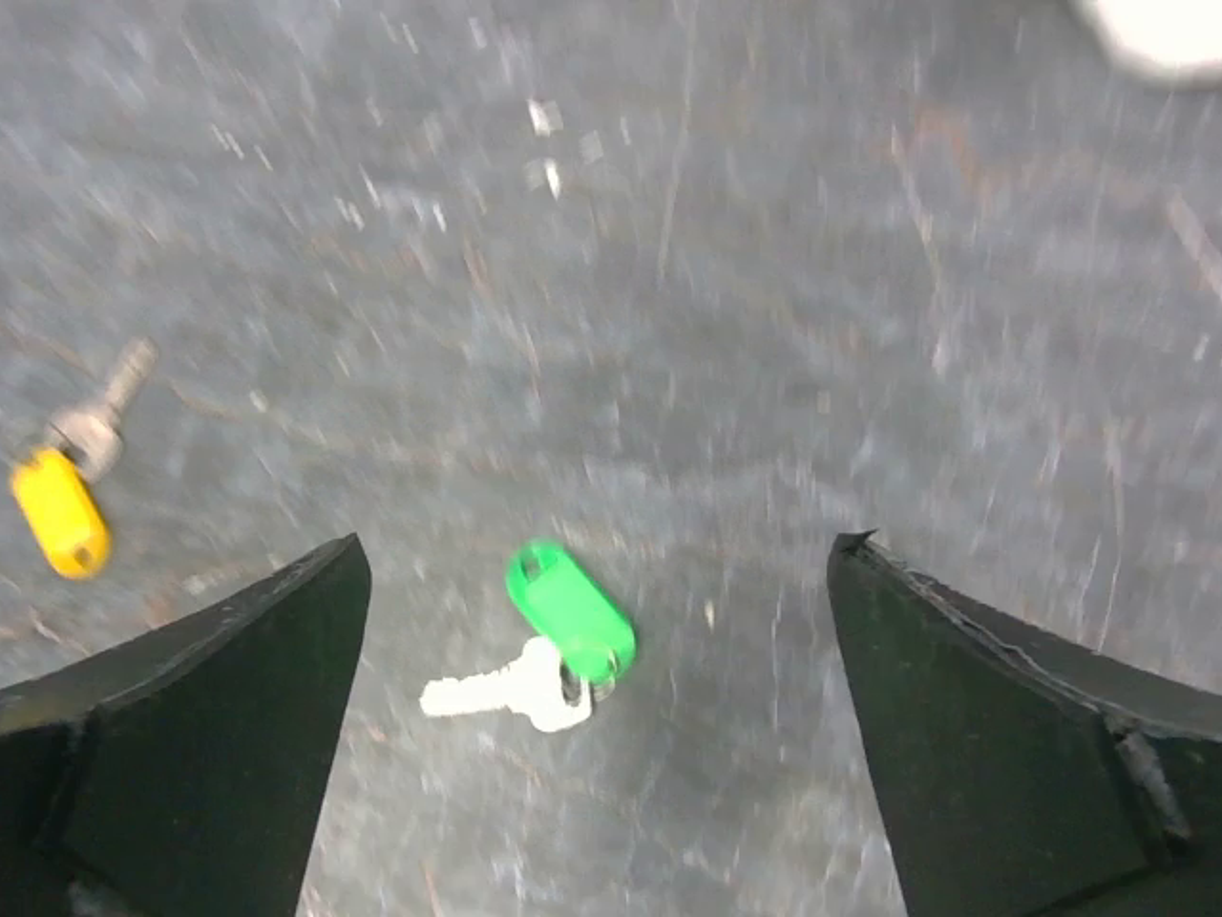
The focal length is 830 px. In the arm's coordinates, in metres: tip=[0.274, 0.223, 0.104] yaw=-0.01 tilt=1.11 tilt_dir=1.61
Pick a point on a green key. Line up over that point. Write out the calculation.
Green key: pixel (556, 593)
Going straight down, the gripper lands at: (638, 591)
Gap right in the image ≈ -0.025 m
Gap up in the image ≈ 0.000 m
Image right, in the arm's axes = (cos(yaw), sin(yaw)) = (cos(-0.01), sin(-0.01)) = (1.000, -0.010)
Image up, in the arm's axes = (-sin(yaw), cos(yaw)) = (0.010, 1.000)
Move = gap right × image right + gap up × image up = -0.025 × (1.000, -0.010) + 0.000 × (0.010, 1.000) = (-0.025, 0.000) m
New position = tip + move = (0.274, 0.223) + (-0.025, 0.000) = (0.249, 0.223) m
Distance to move = √((-0.025)² + 0.000²) = 0.025 m
Lined up before moving (within 0.02 m)? 0.025 ≥ 0.02, so no
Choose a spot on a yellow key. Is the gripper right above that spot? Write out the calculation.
Yellow key: pixel (50, 488)
Going straight down, the gripper lands at: (638, 591)
Gap right in the image ≈ -0.200 m
Gap up in the image ≈ 0.037 m
Image right, in the arm's axes = (cos(yaw), sin(yaw)) = (cos(-0.01), sin(-0.01)) = (1.000, -0.010)
Image up, in the arm's axes = (-sin(yaw), cos(yaw)) = (0.010, 1.000)
Move = gap right × image right + gap up × image up = -0.200 × (1.000, -0.010) + 0.037 × (0.010, 1.000) = (-0.200, 0.039) m
New position = tip + move = (0.274, 0.223) + (-0.200, 0.039) = (0.074, 0.262) m
Distance to move = √((-0.200)² + 0.039²) = 0.204 m
Lined up (within 0.02 m)? 0.204 ≥ 0.02, so no
